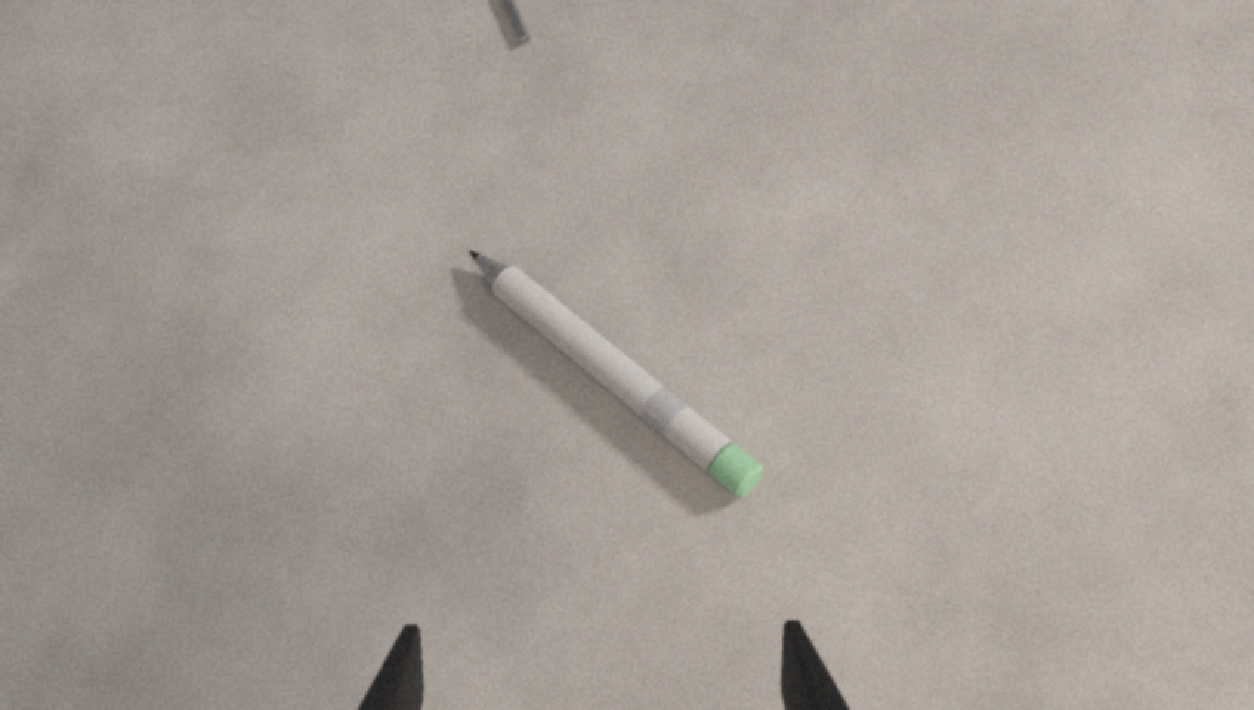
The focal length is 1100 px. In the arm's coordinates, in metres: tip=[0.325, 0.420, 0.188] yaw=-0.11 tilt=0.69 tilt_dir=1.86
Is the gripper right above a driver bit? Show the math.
Driver bit: at (516, 21)
Where the gripper would land if lowered straight down: (728, 678)
Gap right in the picture ~ -0.056 m
Gap up in the picture ~ 0.195 m
Picture right, in the arm's axes = (cos(yaw), sin(yaw)) = (cos(-0.11), sin(-0.11)) = (0.994, -0.110)
Picture up, in the arm's axes = (-sin(yaw), cos(yaw)) = (0.110, 0.994)
Move = gap right * picture right + gap up * picture up = -0.056 * (0.994, -0.110) + 0.195 * (0.110, 0.994) = (-0.034, 0.200) m
Target = tip + move = (0.325, 0.420) + (-0.034, 0.200) = (0.291, 0.620) m
Distance to move = sqrt((-0.034)**2 + 0.200**2) = 0.203 m
Lined up (within 0.02 m)? 0.203 >= 0.02, so no
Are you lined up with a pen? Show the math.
Pen: at (623, 377)
Where the gripper would land if lowered straight down: (728, 678)
Gap right in the picture ~ -0.021 m
Gap up in the picture ~ 0.075 m
Picture right, in the arm's axes = (cos(yaw), sin(yaw)) = (cos(-0.11), sin(-0.11)) = (0.994, -0.110)
Picture up, in the arm's axes = (-sin(yaw), cos(yaw)) = (0.110, 0.994)
Move = gap right * picture right + gap up * picture up = -0.021 * (0.994, -0.110) + 0.075 * (0.110, 0.994) = (-0.013, 0.077) m
Target = tip + move = (0.325, 0.420) + (-0.013, 0.077) = (0.312, 0.497) m
Distance to move = sqrt((-0.013)**2 + 0.077**2) = 0.078 m
Lined up (within 0.02 m)? 0.078 >= 0.02, so no
